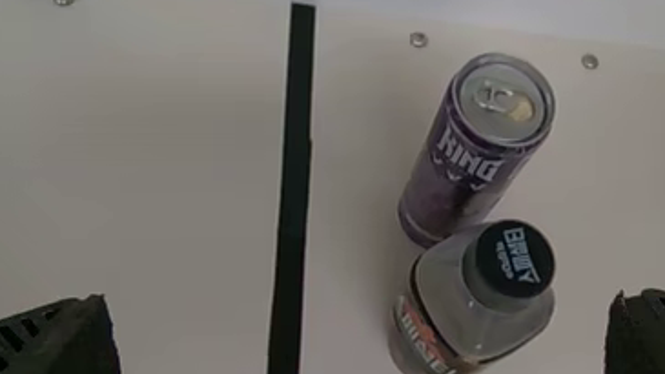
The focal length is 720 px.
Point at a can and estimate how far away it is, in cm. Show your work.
Position in the image: (494, 117)
Edges: (434, 124), (509, 181)
Apparent size = sqrt((509 - 434)^2 + (181 - 124)^2) = 94 px
Real size: about 5.2 cm
Distance from the camera = focal length * real size / apparent size = 720 * 5.2 / 94 = 39.8 cm
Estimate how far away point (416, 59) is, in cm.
54.5
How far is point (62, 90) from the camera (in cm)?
48.1
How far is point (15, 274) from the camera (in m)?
0.436
